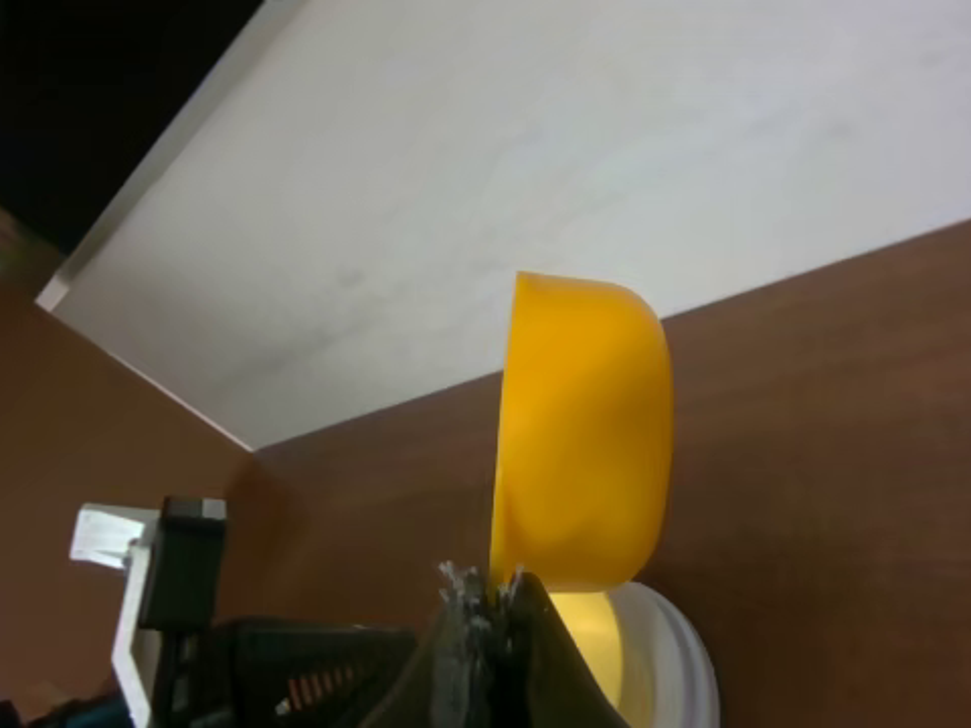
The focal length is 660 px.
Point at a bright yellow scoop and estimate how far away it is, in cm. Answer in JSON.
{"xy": [585, 421], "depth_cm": 10.7}
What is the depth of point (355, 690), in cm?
28.3
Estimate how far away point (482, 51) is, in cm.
45.0
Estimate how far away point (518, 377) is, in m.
0.11
